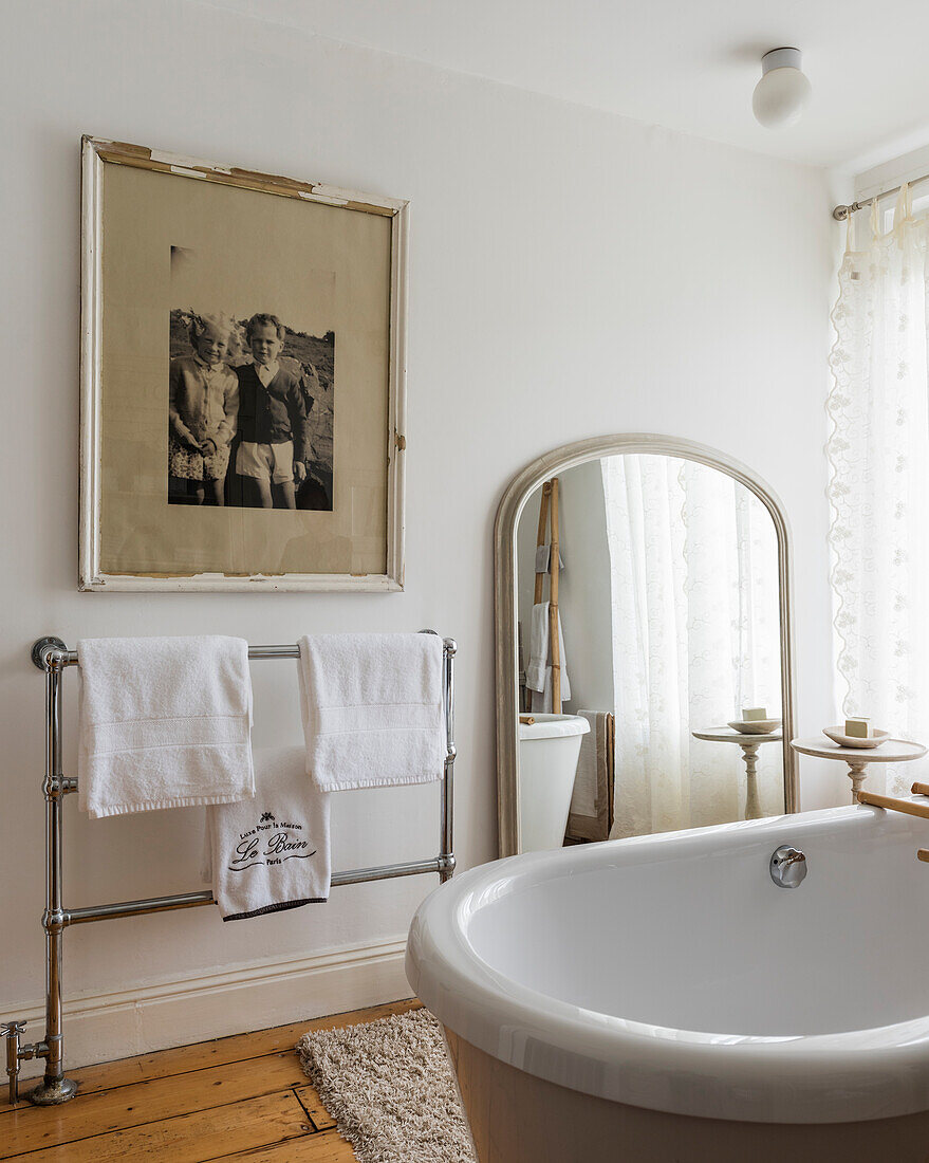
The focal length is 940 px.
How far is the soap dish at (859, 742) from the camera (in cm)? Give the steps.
Edge pixels: (822, 733), (890, 737)
Physical size ~ 18.7 cm
Size in pixels = sqrt((890 - 822)**2 + (737 - 733)**2) = 68 px
Distance = focal length * physical size / size in pixels = 940 * 18.7 / 68 = 258.5 cm
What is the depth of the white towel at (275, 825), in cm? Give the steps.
Edge pixels: (267, 751), (267, 914)
Physical size ~ 34.0 cm
Size in pixels = 914 - 751 = 163 px
Distance = focal length * physical size / size in pixels = 940 * 34.0 / 163 = 196.1 cm
